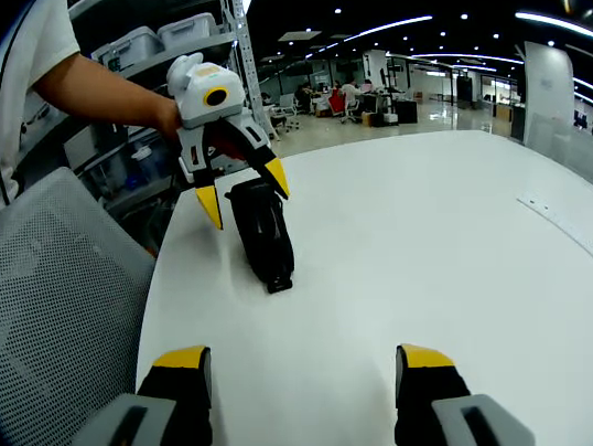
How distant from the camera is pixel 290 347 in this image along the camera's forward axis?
0.535 ft

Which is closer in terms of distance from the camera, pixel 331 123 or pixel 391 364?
pixel 391 364

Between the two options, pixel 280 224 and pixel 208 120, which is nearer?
pixel 280 224

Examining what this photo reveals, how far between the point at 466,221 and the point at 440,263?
10.1cm

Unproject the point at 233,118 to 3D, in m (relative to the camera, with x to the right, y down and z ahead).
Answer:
(-0.076, -0.126, 0.254)

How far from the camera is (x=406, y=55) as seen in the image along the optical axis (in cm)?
462.1

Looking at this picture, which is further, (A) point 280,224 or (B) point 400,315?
(A) point 280,224

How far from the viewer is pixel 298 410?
11.8cm

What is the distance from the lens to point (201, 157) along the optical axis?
9.71 inches

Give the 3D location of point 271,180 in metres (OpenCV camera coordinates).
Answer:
(-0.028, -0.048, 0.259)

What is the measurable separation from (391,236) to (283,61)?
6.548 metres

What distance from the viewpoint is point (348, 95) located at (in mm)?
4356

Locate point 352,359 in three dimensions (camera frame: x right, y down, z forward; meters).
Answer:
(0.040, 0.098, 0.145)

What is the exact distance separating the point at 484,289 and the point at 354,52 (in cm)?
687.4

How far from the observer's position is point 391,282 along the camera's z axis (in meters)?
0.199

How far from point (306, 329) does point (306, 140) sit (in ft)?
12.628

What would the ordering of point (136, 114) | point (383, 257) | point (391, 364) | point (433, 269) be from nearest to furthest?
1. point (391, 364)
2. point (433, 269)
3. point (383, 257)
4. point (136, 114)

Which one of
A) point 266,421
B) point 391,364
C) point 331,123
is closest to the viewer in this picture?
point 266,421

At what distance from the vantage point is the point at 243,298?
215 millimetres

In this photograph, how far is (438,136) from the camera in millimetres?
617

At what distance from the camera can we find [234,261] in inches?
10.51

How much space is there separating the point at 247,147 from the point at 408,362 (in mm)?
253

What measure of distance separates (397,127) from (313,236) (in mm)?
4373
